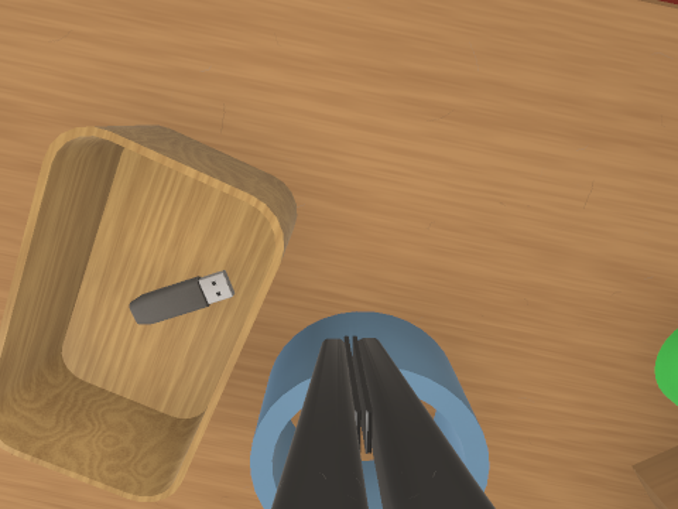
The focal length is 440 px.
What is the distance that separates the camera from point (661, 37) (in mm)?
177

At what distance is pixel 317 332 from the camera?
198 millimetres

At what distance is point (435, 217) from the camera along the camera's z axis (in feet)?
0.644

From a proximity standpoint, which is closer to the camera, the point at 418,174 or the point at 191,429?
the point at 418,174

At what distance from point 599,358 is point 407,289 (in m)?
0.097

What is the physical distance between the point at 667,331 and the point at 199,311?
216 mm

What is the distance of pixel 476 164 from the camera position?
0.623ft

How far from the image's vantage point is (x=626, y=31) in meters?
0.176

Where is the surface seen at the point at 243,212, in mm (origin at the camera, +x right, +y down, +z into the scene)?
(-42, -18, 192)

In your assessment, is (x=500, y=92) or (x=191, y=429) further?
(x=191, y=429)

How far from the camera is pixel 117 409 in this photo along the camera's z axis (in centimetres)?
21.0

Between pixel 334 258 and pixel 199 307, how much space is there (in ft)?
0.210

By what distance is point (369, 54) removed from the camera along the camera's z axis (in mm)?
177

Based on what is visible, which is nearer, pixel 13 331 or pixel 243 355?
pixel 13 331

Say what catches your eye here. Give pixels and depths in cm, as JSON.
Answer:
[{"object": "bin", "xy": [84, 286], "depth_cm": 20.1}, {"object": "USB stick", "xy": [181, 297], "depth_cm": 19.3}]

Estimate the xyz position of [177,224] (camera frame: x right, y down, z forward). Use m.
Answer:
(-0.072, -0.013, 0.193)

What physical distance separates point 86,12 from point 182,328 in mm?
139

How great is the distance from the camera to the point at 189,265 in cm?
19.8
